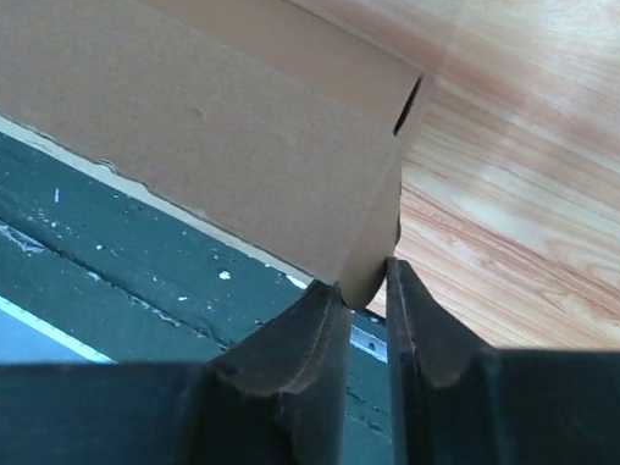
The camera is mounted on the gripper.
> The spot at pixel <89, 198> and the spot at pixel <381, 253>: which is further from the camera?
spot at pixel <89, 198>
> hey which is further back, the spot at pixel <170, 33> or the spot at pixel <75, 344>
spot at pixel <75, 344>
> For this image, determine the depth of the spot at pixel <504, 72>. I need it in inches.
8
> The spot at pixel <446, 303> — depth in inches?
10
> How far is the spot at pixel <278, 153> from me, looking through this camera in inches?
5
